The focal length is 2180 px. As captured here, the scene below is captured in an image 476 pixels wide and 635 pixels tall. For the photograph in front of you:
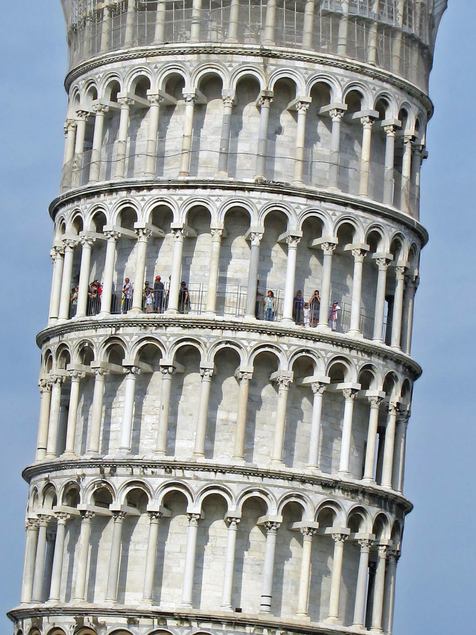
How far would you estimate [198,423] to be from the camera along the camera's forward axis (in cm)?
5880

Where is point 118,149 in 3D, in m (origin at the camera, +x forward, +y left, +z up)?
(61.65, 3.39, 4.74)

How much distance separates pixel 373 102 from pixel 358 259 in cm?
465

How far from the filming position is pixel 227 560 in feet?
190

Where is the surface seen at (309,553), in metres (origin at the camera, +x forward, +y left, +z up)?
(58.52, -1.91, -6.33)

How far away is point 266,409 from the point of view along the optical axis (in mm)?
59498

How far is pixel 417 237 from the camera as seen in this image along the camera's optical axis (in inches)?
2503

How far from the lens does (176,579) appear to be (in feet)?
192

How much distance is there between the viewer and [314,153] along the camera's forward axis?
61.3 metres

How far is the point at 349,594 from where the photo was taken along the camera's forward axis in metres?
60.1

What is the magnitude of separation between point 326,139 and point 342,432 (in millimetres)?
8391

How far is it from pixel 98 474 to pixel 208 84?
37.8ft

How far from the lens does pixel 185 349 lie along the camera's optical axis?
59.4 metres

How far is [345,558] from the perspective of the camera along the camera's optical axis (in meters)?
60.0

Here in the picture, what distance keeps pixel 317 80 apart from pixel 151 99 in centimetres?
471

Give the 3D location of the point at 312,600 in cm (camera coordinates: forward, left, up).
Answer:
(5918, -202, -766)

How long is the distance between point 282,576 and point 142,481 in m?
4.54

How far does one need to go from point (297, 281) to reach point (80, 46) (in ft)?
34.0
